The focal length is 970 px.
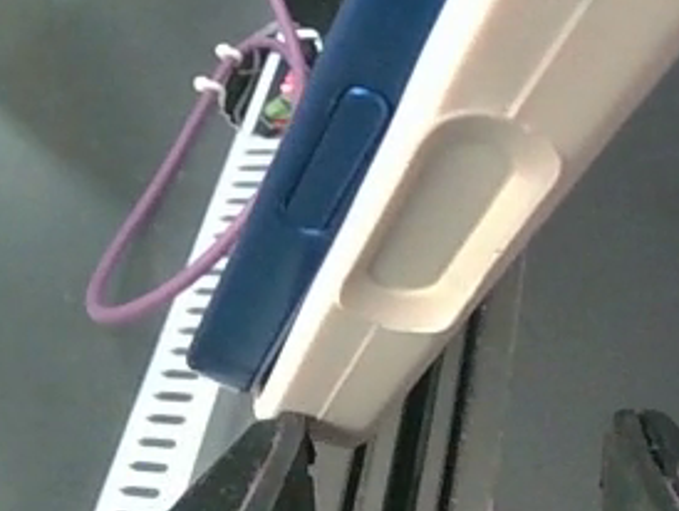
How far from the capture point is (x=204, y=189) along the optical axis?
532 mm

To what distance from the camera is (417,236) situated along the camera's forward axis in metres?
0.088

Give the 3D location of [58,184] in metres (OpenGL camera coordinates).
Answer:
(-0.158, 0.042, -0.567)

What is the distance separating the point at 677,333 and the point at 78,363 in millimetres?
282

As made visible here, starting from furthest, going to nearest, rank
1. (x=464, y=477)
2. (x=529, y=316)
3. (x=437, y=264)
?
(x=529, y=316) > (x=464, y=477) > (x=437, y=264)

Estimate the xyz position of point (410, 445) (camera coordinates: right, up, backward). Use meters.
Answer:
(0.031, -0.078, -0.420)

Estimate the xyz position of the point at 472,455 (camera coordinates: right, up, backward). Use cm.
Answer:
(5.5, -8.1, -40.9)

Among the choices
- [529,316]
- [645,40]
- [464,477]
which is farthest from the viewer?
[529,316]

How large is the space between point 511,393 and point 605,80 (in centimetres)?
35.8

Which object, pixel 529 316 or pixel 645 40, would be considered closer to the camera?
pixel 645 40

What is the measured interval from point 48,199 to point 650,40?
20.77 inches

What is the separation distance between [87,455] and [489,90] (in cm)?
41.9

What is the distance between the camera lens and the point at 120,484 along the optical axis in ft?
1.471

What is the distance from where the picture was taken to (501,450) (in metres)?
0.406

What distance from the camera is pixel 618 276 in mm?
432

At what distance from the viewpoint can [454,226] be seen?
86mm

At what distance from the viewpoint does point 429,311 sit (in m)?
0.094

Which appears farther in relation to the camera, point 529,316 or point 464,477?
point 529,316

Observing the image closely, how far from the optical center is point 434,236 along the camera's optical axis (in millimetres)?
87

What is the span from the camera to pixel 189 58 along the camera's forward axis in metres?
0.596

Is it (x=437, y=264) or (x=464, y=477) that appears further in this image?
(x=464, y=477)

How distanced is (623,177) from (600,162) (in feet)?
0.048

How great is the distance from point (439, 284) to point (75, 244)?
0.469 metres
